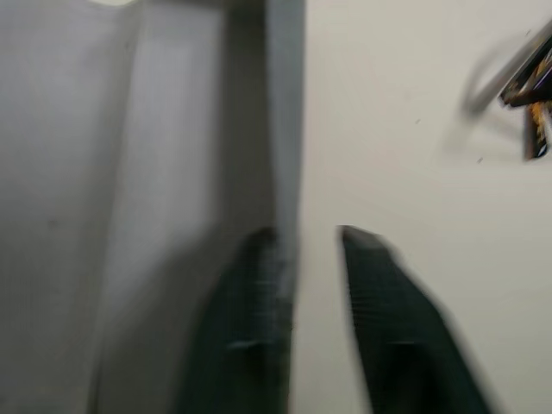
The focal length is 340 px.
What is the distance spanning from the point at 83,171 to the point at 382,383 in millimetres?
116

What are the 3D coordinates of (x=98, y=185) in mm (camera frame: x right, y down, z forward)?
(-63, -8, 121)

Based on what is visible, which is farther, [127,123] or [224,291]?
[127,123]

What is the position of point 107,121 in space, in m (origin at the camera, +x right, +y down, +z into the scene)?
(-0.063, -0.033, 0.127)

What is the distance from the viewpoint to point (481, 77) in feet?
0.46

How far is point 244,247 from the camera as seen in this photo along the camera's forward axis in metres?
0.08

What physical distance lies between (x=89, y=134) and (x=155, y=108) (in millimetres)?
26

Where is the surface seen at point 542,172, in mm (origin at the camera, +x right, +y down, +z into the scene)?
(106, -14, 132)

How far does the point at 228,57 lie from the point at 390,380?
11.4 cm

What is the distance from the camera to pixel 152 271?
0.11 m

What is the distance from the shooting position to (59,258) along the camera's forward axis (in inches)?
4.44

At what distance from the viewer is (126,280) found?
0.363 feet

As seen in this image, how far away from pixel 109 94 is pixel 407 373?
0.13 metres

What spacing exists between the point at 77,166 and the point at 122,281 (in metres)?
0.05

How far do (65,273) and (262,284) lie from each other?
7.8cm

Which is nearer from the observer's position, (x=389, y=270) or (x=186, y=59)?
(x=389, y=270)

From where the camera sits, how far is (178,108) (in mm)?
125

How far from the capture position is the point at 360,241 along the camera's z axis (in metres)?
0.09

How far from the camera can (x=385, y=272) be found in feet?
0.25

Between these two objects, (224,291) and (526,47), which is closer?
(224,291)

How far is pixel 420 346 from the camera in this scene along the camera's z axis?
0.06 metres
